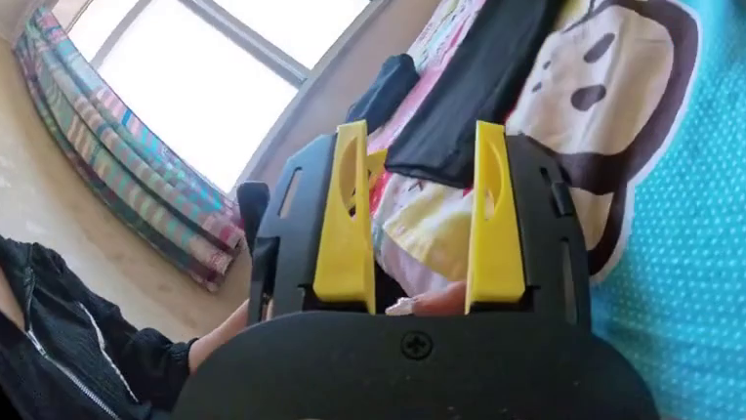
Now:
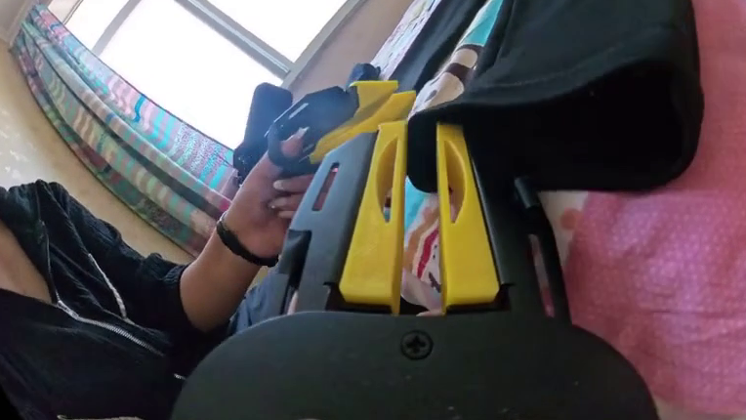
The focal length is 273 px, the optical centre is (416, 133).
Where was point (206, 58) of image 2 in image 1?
[216, 64]
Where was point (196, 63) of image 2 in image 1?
[205, 70]
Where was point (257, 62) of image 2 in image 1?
[271, 69]
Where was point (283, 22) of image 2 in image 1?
[299, 28]
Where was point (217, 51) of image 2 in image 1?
[228, 57]
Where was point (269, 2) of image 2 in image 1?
[284, 7]
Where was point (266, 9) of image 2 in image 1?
[281, 14]
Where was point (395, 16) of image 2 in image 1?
[420, 21]
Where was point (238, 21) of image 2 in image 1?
[252, 26]
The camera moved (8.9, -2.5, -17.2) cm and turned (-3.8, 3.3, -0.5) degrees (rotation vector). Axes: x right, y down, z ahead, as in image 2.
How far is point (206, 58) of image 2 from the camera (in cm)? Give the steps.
In image 1: (216, 64)
Lens distortion: too large to triangulate
Depth ≈ 145.5 cm
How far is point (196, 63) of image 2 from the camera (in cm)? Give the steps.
In image 1: (205, 70)
Lens distortion: too large to triangulate
Depth ≈ 141.8 cm
